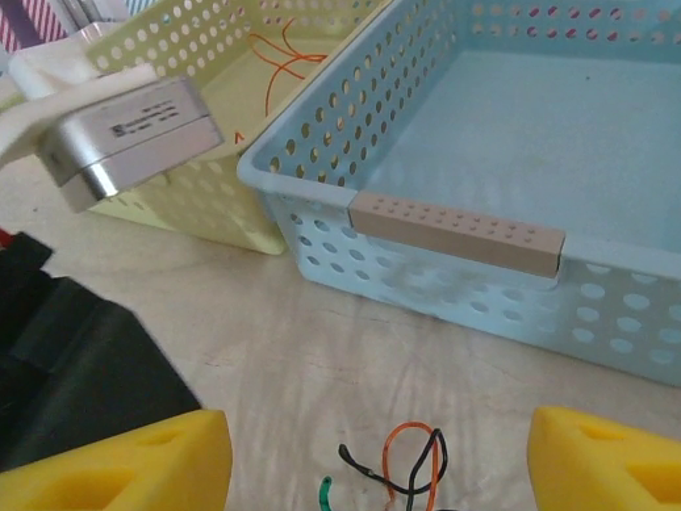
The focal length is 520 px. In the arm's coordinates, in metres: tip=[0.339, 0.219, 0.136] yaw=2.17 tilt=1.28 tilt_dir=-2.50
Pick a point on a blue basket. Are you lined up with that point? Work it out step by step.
Blue basket: at (613, 318)
Spot straight below the gripper: below the picture
Error right in the picture ~ 0.078 m
Error up in the picture ~ 0.077 m
Picture right, in the arm's axes = (cos(yaw), sin(yaw)) = (cos(2.17), sin(2.17)) = (-0.564, 0.826)
Picture up, in the arm's axes = (-sin(yaw), cos(yaw)) = (-0.826, -0.564)
Move = error right * picture right + error up * picture up = 0.078 * (-0.564, 0.826) + 0.077 * (-0.826, -0.564) = (-0.108, 0.021) m
Target = tip + move = (0.339, 0.219) + (-0.108, 0.021) = (0.231, 0.240) m
Distance to move = sqrt((-0.108)**2 + 0.021**2) = 0.110 m
Lined up (within 0.02 m)? 0.110 >= 0.02, so no
